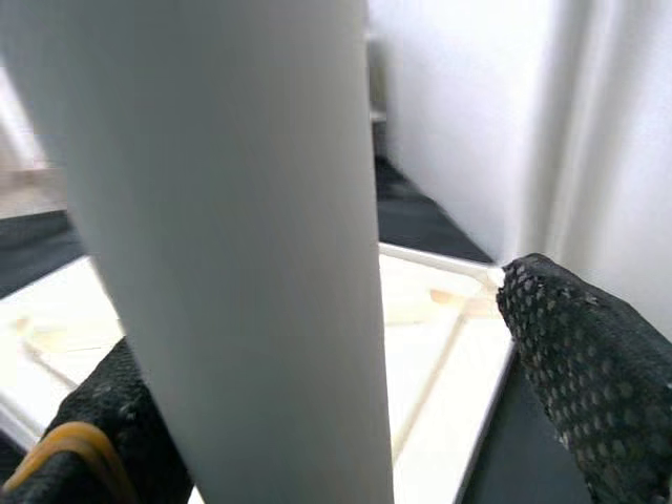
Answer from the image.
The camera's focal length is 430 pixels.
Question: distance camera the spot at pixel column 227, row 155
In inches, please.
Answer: 1.9 in

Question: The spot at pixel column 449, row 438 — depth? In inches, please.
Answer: 10.7 in

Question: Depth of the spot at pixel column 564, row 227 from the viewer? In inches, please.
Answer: 13.8 in

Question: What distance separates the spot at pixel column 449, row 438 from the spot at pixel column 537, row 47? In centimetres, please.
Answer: 30.3 cm

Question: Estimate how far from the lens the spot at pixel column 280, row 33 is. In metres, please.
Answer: 0.044 m

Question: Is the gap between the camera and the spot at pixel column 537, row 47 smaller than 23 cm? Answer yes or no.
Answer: No

